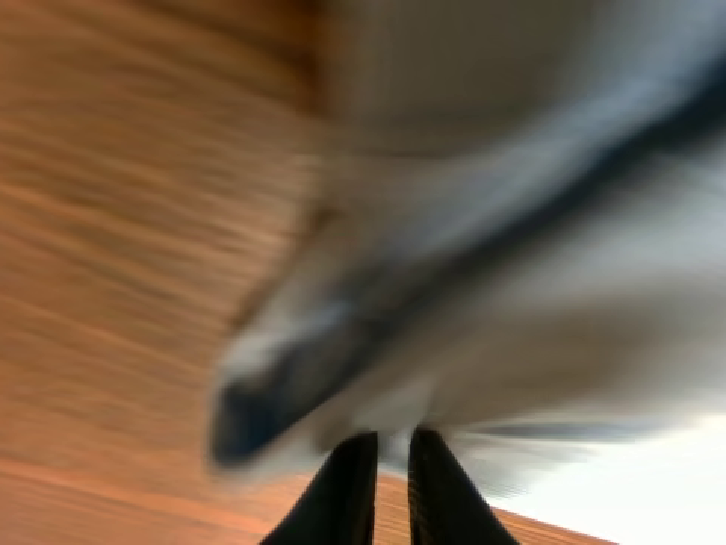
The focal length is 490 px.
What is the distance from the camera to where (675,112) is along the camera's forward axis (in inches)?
1.94

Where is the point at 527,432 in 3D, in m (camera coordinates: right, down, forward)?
(0.031, 0.030, 0.091)

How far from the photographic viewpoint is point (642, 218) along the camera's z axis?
0.06 meters

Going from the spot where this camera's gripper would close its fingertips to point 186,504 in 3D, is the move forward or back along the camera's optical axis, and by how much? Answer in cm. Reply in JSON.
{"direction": "forward", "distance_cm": 4.4}

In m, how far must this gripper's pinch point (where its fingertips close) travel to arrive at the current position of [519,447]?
0.03

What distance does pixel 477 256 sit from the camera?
65 mm

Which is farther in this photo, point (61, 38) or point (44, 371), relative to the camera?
point (44, 371)

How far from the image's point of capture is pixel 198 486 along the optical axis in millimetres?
129

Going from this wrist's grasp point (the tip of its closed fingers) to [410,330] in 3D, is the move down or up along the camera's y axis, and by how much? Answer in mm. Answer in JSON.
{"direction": "up", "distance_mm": 25}

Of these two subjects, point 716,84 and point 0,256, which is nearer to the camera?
point 716,84

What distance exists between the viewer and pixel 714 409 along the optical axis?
7.9 cm

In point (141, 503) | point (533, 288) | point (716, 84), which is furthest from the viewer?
point (141, 503)

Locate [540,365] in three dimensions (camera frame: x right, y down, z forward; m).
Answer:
(0.029, 0.015, 0.078)

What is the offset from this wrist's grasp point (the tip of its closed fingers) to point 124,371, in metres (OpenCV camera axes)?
(-0.052, -0.015, 0.004)

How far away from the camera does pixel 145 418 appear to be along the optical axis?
0.362 ft

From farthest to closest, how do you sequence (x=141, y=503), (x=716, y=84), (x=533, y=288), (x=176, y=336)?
(x=141, y=503) → (x=176, y=336) → (x=533, y=288) → (x=716, y=84)

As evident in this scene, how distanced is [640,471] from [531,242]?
2.52 inches

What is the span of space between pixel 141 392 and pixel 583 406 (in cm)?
8.6

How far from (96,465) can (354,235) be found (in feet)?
0.36

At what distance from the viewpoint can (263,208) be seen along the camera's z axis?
0.217 ft

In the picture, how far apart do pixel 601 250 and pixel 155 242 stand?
0.06m

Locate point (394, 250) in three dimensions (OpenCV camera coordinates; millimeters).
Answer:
(4, -3, 67)

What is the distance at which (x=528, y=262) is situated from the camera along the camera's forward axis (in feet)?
0.21

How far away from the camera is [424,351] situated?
0.08 m

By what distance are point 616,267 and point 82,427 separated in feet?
0.39
